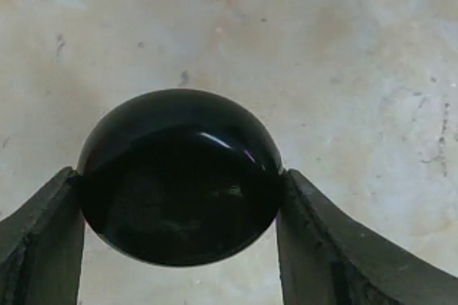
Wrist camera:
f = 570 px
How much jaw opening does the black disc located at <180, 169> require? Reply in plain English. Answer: The width of the black disc located at <180, 169> is 4.4 centimetres.
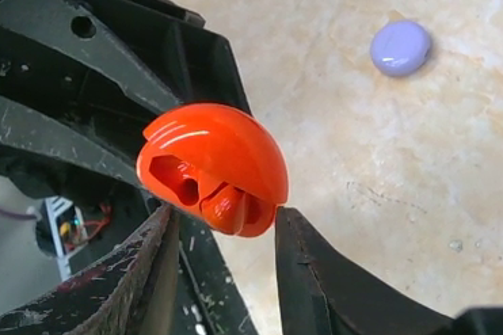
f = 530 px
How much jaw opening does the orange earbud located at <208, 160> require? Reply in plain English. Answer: The width of the orange earbud located at <208, 160> is 4.6 centimetres.
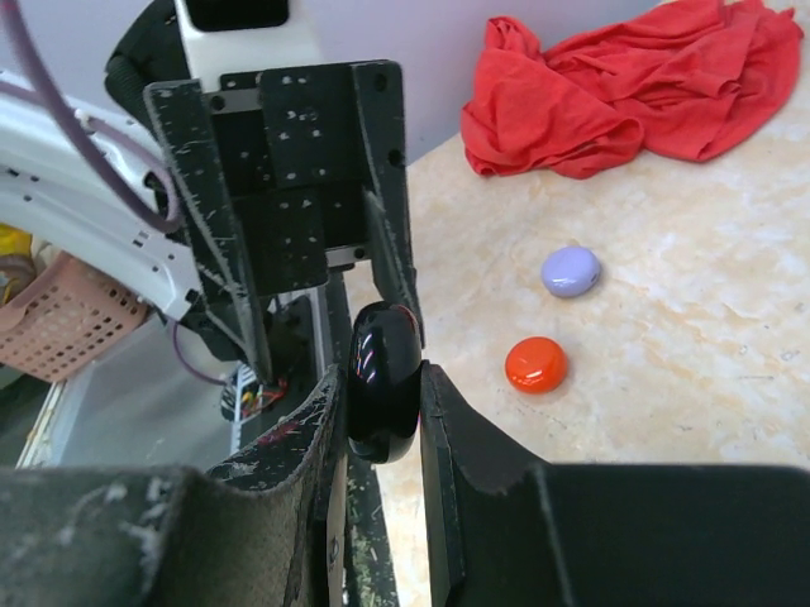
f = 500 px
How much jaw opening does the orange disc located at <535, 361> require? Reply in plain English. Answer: The width of the orange disc located at <535, 361> is 4.8 centimetres.
